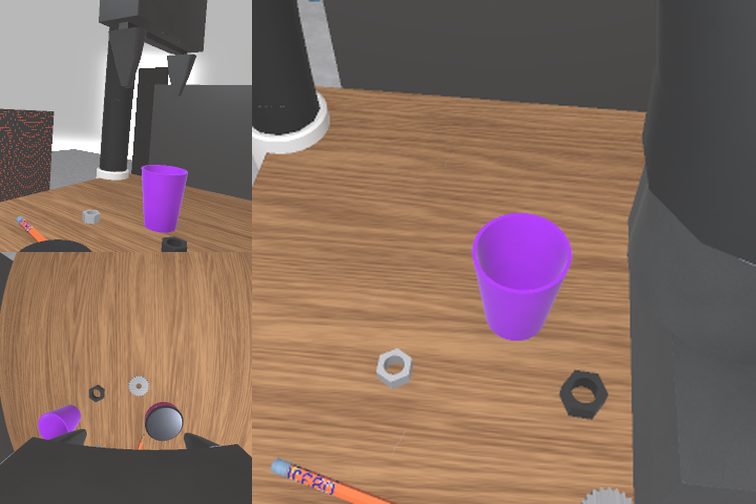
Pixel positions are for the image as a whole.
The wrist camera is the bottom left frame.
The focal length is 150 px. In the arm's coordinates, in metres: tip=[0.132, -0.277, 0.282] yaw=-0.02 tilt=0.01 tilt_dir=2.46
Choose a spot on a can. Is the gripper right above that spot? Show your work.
Can: at (163, 421)
Where the gripper would land: (137, 392)
Offset right in the image ≈ 0.059 m
Offset up in the image ≈ -0.057 m
Image right, in the arm's axes = (cos(yaw), sin(yaw)) = (cos(-0.02), sin(-0.02)) = (1.000, -0.020)
Image up, in the arm's axes = (-sin(yaw), cos(yaw)) = (0.020, 1.000)
Move = offset right × image right + offset up × image up = 0.059 × (1.000, -0.020) + (-0.057) × (0.020, 1.000) = (0.058, -0.058) m
Goal = tip + move = (0.132, -0.277) + (0.058, -0.058) = (0.190, -0.335) m
Length of the move = √(0.058² + (-0.058)²) = 0.082 m
Lined up (within 0.02 m)? 0.082 ≥ 0.02, so no
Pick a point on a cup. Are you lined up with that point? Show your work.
Cup: at (56, 425)
Where the gripper would land: (137, 392)
Offset right in the image ≈ -0.185 m
Offset up in the image ≈ -0.081 m
Image right, in the arm's axes = (cos(yaw), sin(yaw)) = (cos(-0.02), sin(-0.02)) = (1.000, -0.020)
Image up, in the arm's axes = (-sin(yaw), cos(yaw)) = (0.020, 1.000)
Move = offset right × image right + offset up × image up = -0.185 × (1.000, -0.020) + (-0.081) × (0.020, 1.000) = (-0.187, -0.077) m
Goal = tip + move = (0.132, -0.277) + (-0.187, -0.077) = (-0.055, -0.354) m
Length of the move = √((-0.187)² + (-0.077)²) = 0.202 m
Lined up (within 0.02 m)? 0.202 ≥ 0.02, so no
